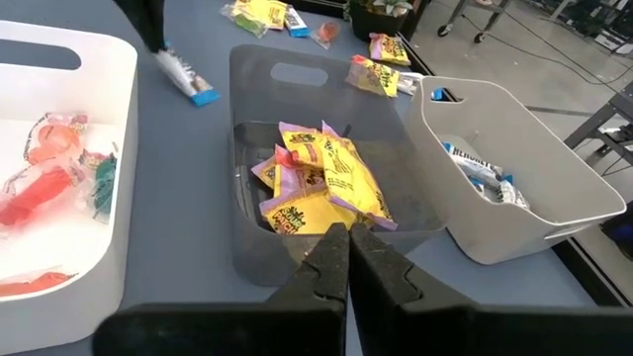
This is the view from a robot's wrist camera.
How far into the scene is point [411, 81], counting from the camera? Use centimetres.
47.6 centimetres.
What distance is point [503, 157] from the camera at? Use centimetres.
38.9 centimetres.
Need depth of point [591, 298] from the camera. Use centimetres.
31.1 centimetres.
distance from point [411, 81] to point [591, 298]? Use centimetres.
33.5 centimetres.
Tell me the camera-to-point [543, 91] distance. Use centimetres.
300.1 centimetres.
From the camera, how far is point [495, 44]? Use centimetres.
352.1 centimetres.
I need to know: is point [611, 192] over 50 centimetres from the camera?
No.
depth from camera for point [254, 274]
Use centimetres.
21.6 centimetres.
